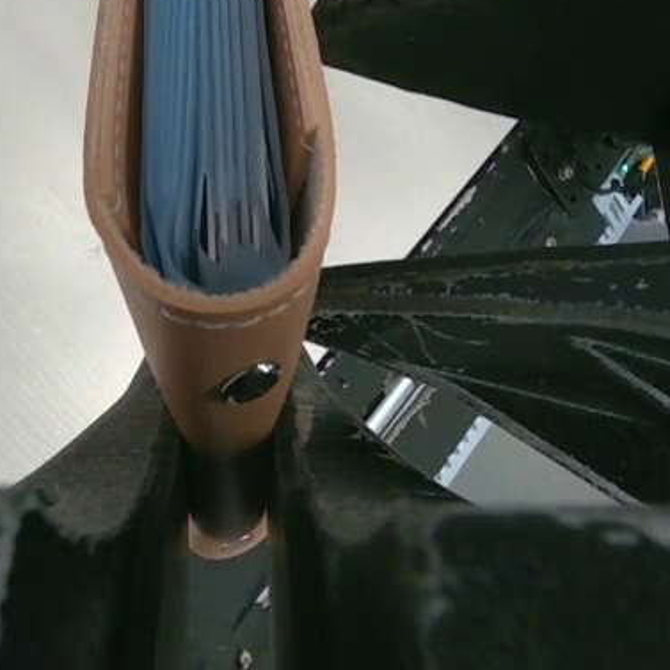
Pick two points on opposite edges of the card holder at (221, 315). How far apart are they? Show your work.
Actual span ≈ 2.4 cm
Edge pixels: (86, 149), (333, 149)
Apparent span = 333 − 86 = 247 px
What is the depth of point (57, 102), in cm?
40.1
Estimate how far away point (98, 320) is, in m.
0.405
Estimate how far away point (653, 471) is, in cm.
11.7
